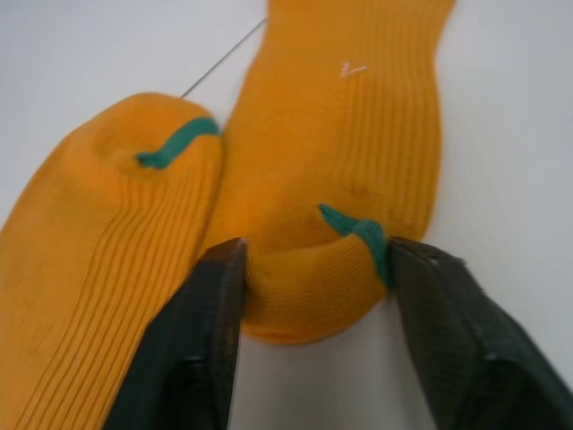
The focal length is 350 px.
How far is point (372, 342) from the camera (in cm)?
9.4
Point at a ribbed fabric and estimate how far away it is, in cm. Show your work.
Pixel: (335, 121)
Edge pixels: (224, 147), (435, 183)
Apparent span = √((435 - 224)² + (183 - 147)²) = 214 px
Actual span ≈ 7.2 cm
Distance from the camera = focal length × actual span / apparent span = 350 × 7.2 / 214 = 11.8 cm
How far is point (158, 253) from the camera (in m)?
0.10
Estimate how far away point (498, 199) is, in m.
0.10
